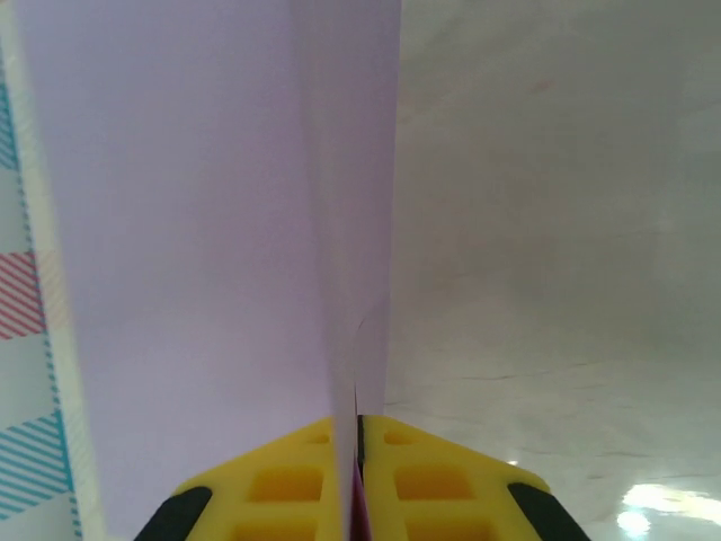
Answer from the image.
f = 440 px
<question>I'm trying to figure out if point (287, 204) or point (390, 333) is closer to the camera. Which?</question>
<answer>point (390, 333)</answer>
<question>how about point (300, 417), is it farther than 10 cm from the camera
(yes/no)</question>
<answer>yes</answer>
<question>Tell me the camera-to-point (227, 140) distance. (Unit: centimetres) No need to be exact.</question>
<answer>21 cm</answer>
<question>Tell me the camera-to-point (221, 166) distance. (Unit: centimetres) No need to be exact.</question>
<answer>21 cm</answer>
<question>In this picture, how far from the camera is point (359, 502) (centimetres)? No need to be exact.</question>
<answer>7 cm</answer>
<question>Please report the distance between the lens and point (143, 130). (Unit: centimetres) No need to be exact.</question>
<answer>25 cm</answer>
